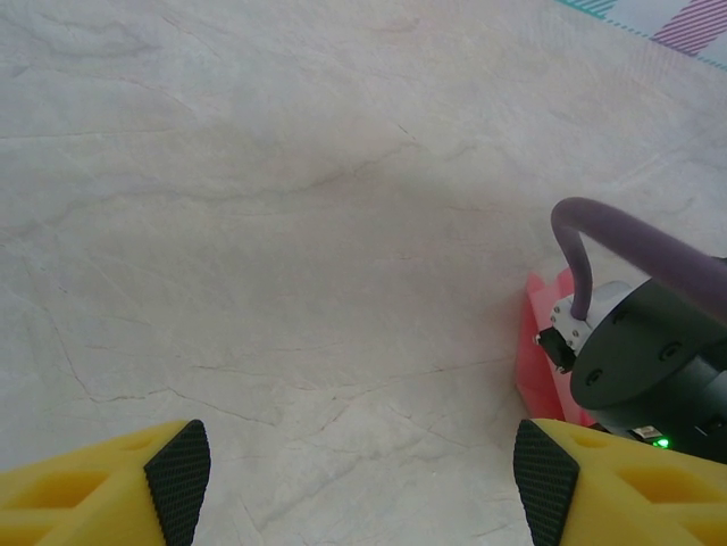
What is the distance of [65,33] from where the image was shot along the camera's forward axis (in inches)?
11.35

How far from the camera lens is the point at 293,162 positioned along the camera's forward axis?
1.031ft

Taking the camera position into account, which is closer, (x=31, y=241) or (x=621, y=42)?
(x=31, y=241)

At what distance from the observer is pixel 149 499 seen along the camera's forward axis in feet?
0.227

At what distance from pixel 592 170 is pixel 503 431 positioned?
0.282 m

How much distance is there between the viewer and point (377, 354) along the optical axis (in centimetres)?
28.4

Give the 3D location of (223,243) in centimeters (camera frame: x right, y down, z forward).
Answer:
(-8.2, -1.9, 27.4)

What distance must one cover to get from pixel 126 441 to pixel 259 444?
17.3cm

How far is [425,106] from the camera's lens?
38.3cm

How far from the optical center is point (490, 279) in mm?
338

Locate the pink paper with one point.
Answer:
(534, 353)

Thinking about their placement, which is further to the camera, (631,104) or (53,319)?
(631,104)

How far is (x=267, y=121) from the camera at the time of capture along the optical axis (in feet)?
1.047

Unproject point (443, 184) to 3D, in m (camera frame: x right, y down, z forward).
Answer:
(0.069, -0.072, 0.357)

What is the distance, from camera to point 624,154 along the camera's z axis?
0.464 meters

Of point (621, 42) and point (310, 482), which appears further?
point (621, 42)

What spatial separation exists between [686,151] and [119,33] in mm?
584
